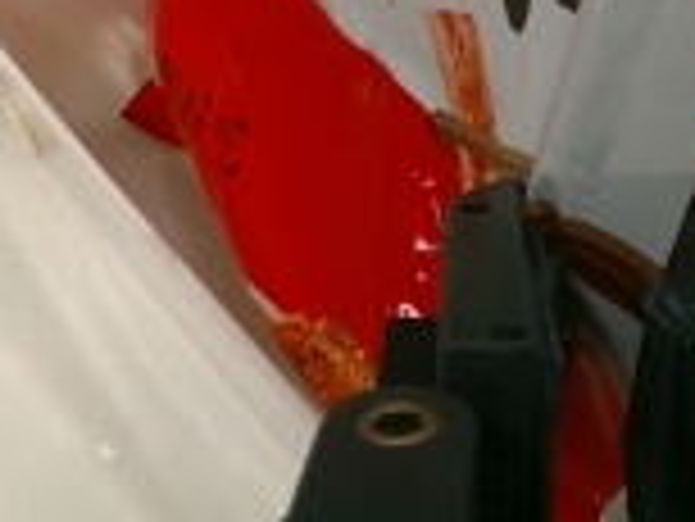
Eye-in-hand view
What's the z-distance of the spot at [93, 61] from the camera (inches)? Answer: 8.1 in.
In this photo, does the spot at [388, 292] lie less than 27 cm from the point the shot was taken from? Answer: Yes.
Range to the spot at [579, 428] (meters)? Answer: 0.091 m.
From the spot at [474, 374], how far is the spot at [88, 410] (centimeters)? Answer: 13.4 cm.
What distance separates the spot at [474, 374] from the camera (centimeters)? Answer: 7.3 cm.
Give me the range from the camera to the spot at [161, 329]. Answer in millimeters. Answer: 199 mm.
